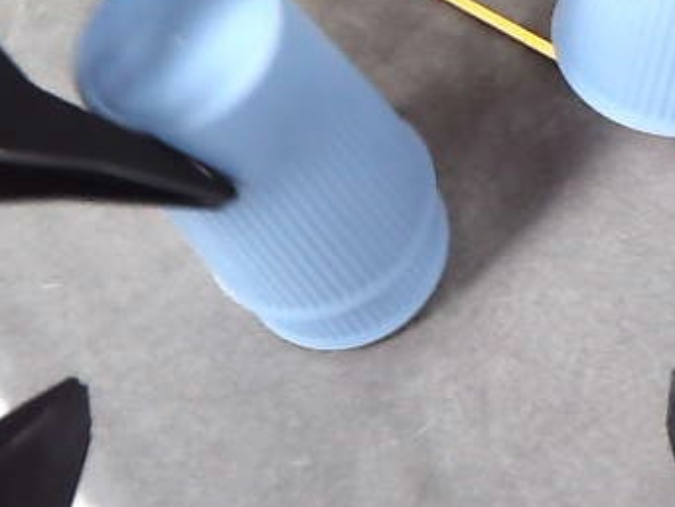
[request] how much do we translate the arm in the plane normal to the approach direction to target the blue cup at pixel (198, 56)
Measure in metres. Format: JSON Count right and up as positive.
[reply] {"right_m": -0.044, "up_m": 0.025}
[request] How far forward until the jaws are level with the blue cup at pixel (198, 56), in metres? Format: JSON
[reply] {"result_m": 0.105}
